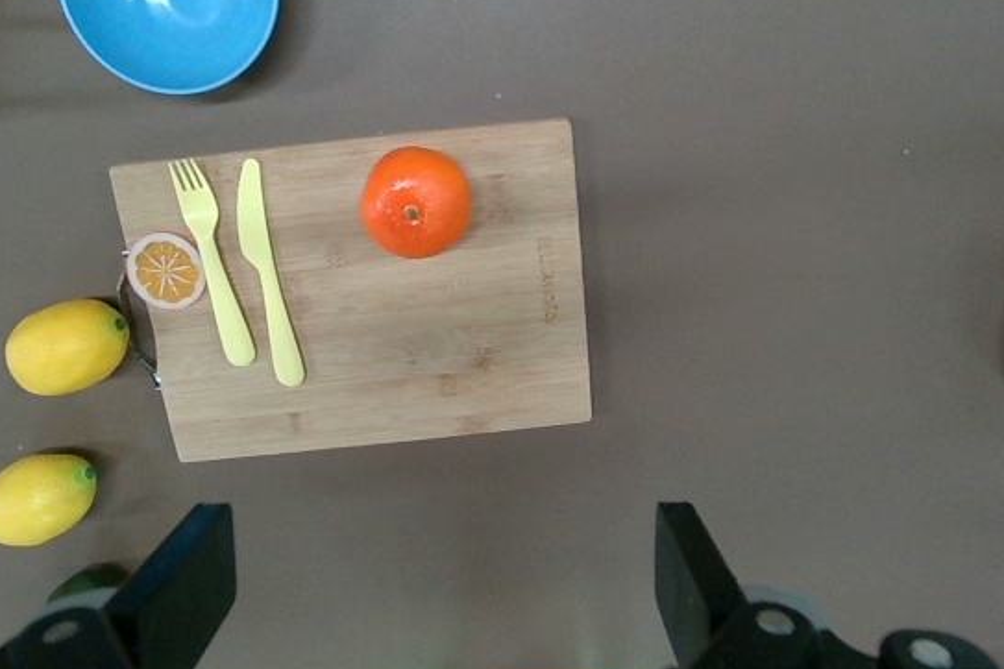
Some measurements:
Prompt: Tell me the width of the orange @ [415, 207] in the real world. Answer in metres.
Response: Approx. 0.071 m.

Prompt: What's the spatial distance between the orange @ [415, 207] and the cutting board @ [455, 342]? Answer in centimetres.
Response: Approx. 13.2 cm.

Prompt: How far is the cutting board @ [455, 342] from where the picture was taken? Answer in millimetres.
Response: Approx. 545 mm.

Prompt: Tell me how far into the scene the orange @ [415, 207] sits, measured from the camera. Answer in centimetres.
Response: Approx. 45.9 cm.

